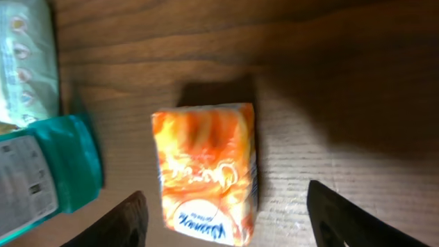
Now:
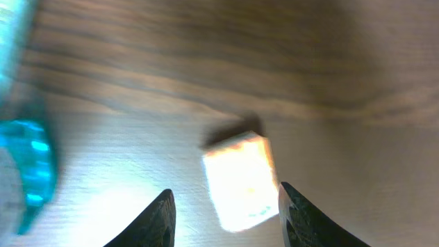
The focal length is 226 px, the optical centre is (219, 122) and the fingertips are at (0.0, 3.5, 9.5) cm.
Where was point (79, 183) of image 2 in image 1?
[114, 170]
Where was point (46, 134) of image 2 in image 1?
[86, 126]
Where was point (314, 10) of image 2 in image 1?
out of view
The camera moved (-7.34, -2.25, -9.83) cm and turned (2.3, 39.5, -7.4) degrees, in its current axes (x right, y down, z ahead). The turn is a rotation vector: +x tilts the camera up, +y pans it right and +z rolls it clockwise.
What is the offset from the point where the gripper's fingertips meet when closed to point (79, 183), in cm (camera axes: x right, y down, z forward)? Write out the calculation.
In image 1: (114, 170)
Lens distortion: small
With the camera's turn undone = (114, 170) rotated by (-2.3, -39.5, 7.4) degrees = (-278, 192)
Disparity in x = -278 - 79 = -357 px
Pixels from centre = -278 - 219 = -497 px
Depth = (focal length * move right - pixels from centre * move ahead) / disparity = (226 * (-7.34) - (-497) * (-9.83)) / (-357) = (-1658.84 - 4885.51) / (-357) = -6544.35 / (-357) = 18.3 cm
Right of the camera ≈ -11.5 cm
Down from the camera ≈ 4.9 cm
Offset = (right, down, depth) - fingertips = (-11.5, 4.9, 18.3) - (0.0, 3.5, 9.5) = (-11.5, 1.4, 8.8) cm
Between the fingers? no
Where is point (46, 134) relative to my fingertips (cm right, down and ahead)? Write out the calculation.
In image 1: (86, 126)
Lens distortion: small
With the camera's turn undone = (86, 126) rotated by (-2.3, -39.5, 7.4) degrees = (-399, 85)
Disparity in x = -399 - 46 = -445 px
Pixels from centre = -399 - 219 = -618 px
Depth = (focal length * move right - pixels from centre * move ahead) / disparity = (226 * (-7.34) - (-618) * (-9.83)) / (-445) = (-1658.84 - 6074.94) / (-445) = -7733.78 / (-445) = 17.4 cm
Right of the camera ≈ -13.5 cm
Down from the camera ≈ 0.9 cm
Offset = (right, down, depth) - fingertips = (-13.5, 0.9, 17.4) - (0.0, 3.5, 9.5) = (-13.5, -2.6, 7.9) cm
Between the fingers? no
